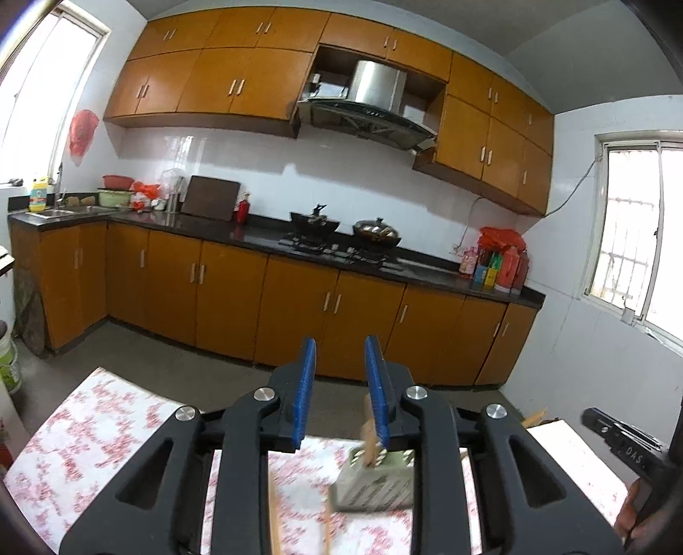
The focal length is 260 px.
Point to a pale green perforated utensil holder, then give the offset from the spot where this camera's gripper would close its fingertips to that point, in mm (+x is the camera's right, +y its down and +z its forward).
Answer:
[375,482], offset (41, 204, 106)

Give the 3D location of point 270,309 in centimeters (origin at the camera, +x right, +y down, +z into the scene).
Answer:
(-38.5, 17.4, 141.1)

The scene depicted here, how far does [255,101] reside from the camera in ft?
4.211

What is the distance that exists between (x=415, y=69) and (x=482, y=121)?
591 mm

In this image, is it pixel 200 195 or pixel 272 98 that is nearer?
pixel 272 98

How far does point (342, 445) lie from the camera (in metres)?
0.398

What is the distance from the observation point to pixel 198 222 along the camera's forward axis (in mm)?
1500

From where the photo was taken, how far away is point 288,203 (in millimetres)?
1828

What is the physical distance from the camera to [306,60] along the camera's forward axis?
4.052ft

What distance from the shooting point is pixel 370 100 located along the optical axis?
1405mm

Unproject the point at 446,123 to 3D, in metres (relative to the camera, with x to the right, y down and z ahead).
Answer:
(0.697, -1.021, 1.425)

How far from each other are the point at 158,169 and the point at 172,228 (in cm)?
91.0

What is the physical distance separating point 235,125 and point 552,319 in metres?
2.682

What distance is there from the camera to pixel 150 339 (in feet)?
4.559

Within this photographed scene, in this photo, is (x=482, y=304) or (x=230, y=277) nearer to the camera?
(x=230, y=277)

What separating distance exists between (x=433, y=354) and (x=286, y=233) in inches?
50.52

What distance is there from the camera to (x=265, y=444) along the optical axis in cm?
6.7

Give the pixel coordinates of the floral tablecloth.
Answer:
(106, 418)

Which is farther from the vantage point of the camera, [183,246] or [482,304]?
[482,304]
